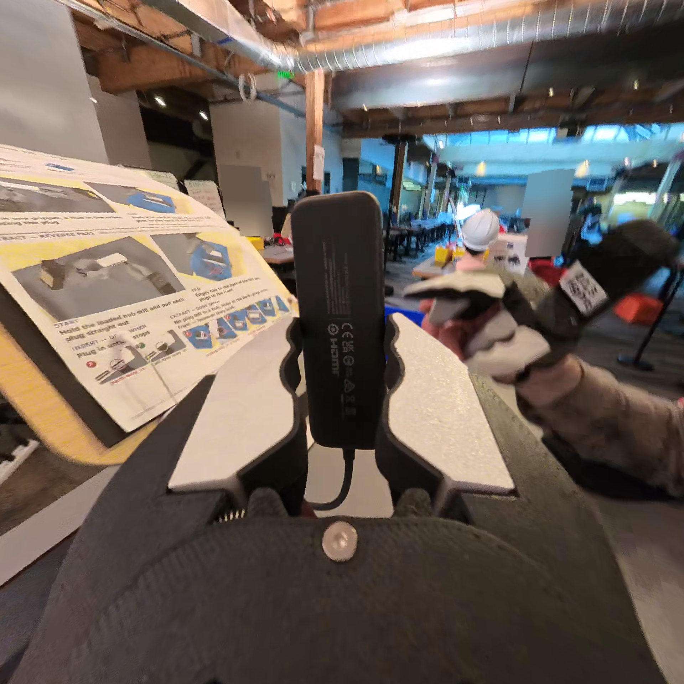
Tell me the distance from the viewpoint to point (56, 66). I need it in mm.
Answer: 3042 millimeters.
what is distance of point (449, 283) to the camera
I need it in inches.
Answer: 9.7 inches.
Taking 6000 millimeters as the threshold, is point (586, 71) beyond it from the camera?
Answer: No.
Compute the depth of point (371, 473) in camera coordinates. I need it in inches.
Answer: 16.4 inches.
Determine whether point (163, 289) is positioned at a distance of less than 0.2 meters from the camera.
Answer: No.
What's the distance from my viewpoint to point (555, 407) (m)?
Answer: 0.340 meters.
